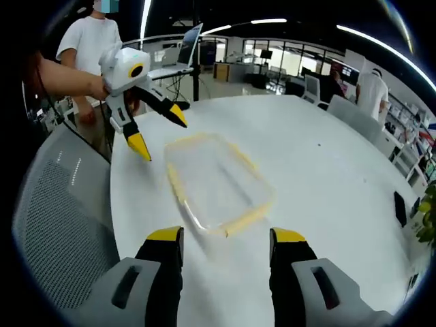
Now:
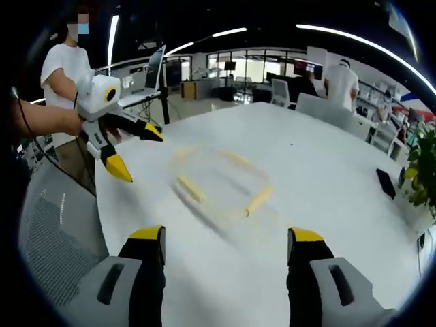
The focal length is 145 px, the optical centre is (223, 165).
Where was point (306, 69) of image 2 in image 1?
[343, 71]
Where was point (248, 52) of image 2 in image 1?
[286, 44]
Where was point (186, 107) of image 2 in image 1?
[217, 87]
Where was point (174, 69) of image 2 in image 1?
[209, 49]
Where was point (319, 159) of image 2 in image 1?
[341, 167]
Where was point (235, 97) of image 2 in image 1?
[267, 86]
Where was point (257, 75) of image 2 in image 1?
[293, 69]
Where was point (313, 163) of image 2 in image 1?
[335, 170]
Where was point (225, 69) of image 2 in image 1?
[261, 56]
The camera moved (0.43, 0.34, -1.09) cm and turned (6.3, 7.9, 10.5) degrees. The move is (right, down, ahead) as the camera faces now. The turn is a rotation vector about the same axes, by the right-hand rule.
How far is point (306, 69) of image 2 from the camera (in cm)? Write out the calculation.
In image 1: (343, 71)
Lens distortion: too large to triangulate
Estimated depth ~ 223.0 cm
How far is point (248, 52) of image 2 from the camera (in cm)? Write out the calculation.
In image 1: (286, 44)
Lens distortion: too large to triangulate
Estimated depth ~ 454.2 cm
